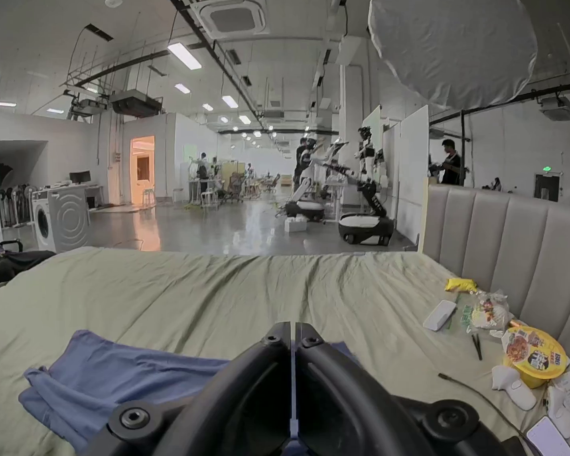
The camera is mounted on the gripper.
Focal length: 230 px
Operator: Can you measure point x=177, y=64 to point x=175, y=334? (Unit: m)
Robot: 7.539m
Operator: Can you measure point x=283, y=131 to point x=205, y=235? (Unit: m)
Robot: 4.914m
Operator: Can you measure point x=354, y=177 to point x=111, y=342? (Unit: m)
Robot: 2.718m
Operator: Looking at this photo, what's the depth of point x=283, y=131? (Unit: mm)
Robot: 6895mm
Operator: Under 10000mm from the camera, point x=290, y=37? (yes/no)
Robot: yes
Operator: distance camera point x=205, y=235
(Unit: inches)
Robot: 133.4in
